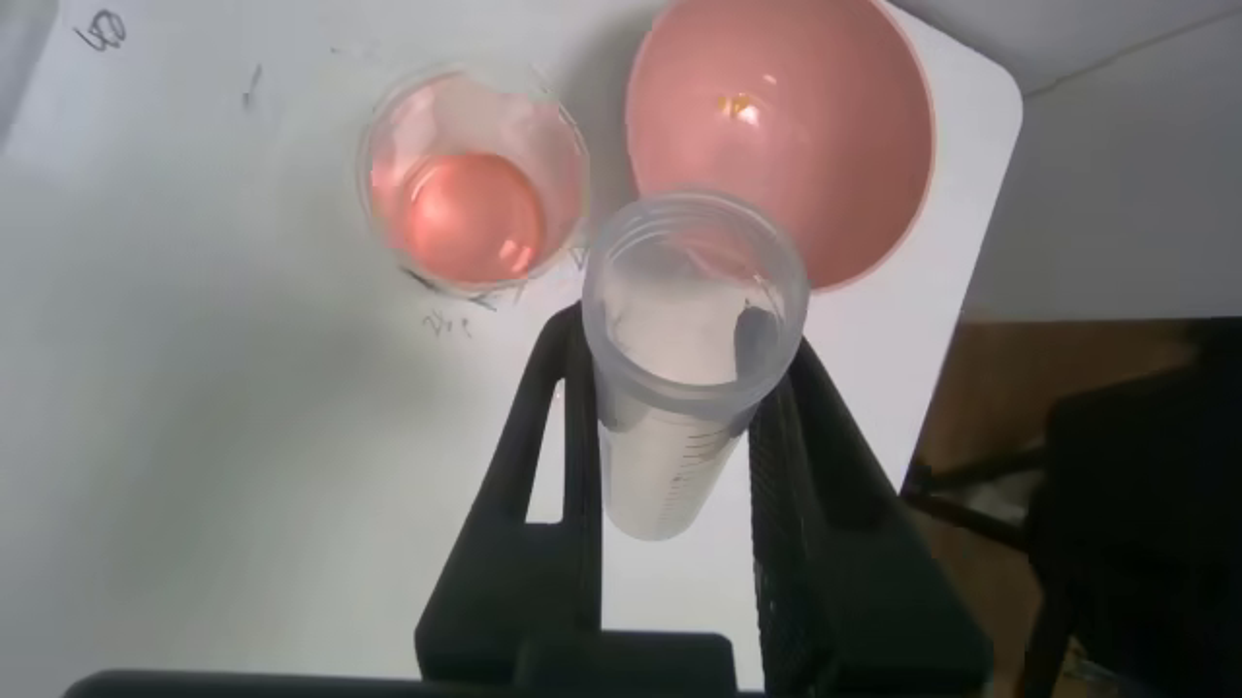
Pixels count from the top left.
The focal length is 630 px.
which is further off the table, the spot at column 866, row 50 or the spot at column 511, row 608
The spot at column 511, row 608 is higher.
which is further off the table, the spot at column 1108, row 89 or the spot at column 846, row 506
It's the spot at column 846, row 506.
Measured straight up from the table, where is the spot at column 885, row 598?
Its height is 27.0 cm.
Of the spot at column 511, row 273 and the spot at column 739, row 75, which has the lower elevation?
It's the spot at column 511, row 273.
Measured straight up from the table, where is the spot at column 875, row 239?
It's 6.1 cm up.
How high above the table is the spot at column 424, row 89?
It's 0.0 cm up.
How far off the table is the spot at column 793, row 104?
It's 2.3 cm up.
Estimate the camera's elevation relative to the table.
It's 33.0 cm up.
